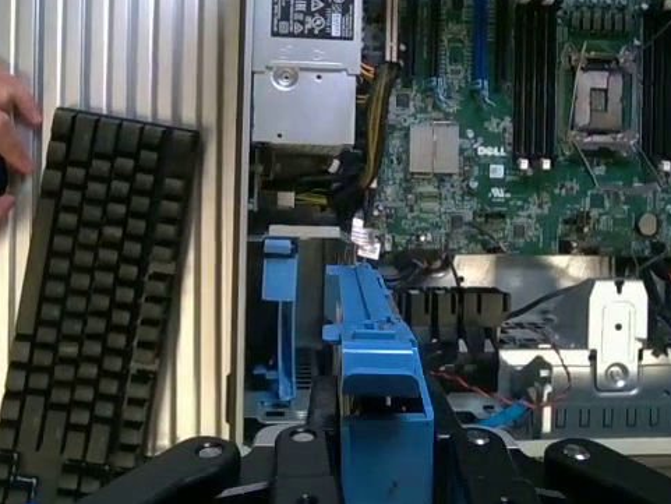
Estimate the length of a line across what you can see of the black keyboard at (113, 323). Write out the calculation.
Physical size ~ 12.0 cm
Opposite edges: (20, 306), (164, 333)
Size in the image = sqrt((164 - 20)**2 + (333 - 306)**2) = 147 px
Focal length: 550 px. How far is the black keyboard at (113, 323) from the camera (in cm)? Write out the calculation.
Depth = focal length * physical size / size in the image = 550 * 12.0 / 147 = 44.9 cm
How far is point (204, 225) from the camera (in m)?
0.491
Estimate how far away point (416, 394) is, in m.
0.107
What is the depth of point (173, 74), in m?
0.491
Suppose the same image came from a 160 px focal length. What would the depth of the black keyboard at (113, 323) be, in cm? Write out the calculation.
Depth = focal length * physical size / size in the image = 160 * 12.0 / 147 = 13.1 cm
